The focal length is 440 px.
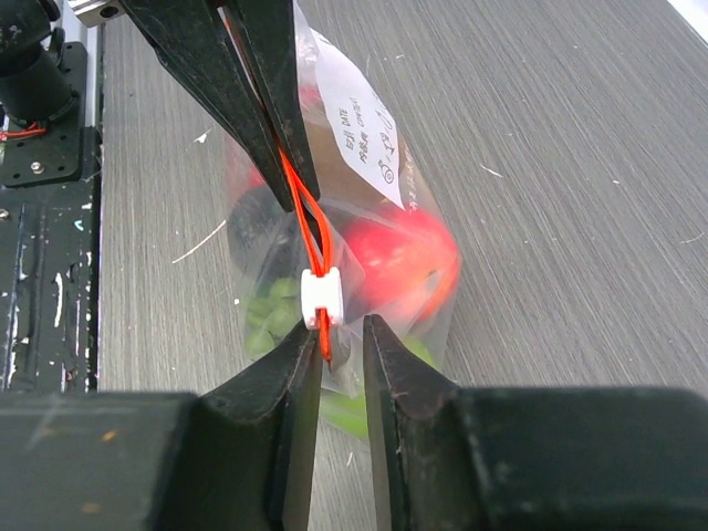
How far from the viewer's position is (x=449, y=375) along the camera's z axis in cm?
33.7

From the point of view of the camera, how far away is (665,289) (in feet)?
1.220

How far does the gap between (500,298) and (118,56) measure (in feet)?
1.626

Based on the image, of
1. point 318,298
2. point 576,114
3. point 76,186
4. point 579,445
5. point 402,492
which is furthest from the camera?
point 576,114

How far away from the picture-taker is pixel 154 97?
46.9 centimetres

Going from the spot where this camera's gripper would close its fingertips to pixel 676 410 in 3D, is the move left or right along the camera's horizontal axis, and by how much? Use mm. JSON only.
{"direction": "right", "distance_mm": 28}

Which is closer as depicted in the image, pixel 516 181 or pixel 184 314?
pixel 184 314

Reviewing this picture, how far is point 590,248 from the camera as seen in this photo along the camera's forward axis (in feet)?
1.278

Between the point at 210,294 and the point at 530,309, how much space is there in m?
0.268

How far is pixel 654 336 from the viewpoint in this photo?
1.156 ft

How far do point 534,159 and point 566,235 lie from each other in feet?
0.292

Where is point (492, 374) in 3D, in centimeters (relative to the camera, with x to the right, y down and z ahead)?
(11.3, 8.1, 33.7)

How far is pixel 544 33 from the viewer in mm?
524

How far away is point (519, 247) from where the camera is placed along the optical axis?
1.275 feet

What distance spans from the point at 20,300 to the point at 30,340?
39mm

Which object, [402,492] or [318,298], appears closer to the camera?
[402,492]

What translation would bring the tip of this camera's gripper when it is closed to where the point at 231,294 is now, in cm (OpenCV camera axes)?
(-9.6, 0.3, 21.6)

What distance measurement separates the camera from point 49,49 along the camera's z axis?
1.578 feet

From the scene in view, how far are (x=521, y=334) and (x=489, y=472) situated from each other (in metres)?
0.349

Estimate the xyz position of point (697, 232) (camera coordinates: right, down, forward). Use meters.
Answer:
(0.324, -0.035, 0.398)

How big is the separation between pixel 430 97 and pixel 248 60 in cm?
38.9

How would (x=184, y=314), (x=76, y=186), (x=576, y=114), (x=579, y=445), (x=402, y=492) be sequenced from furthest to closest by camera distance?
(x=576, y=114) > (x=76, y=186) > (x=184, y=314) > (x=402, y=492) > (x=579, y=445)

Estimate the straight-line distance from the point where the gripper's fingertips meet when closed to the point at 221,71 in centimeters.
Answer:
8.6

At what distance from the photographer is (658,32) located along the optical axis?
0.528 metres

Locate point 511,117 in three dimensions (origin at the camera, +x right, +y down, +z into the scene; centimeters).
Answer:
(17.4, -16.3, 46.0)

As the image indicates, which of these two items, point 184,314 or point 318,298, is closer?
point 318,298

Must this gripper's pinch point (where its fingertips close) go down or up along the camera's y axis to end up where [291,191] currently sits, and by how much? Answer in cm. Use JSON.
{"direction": "up", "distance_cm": 4.5}
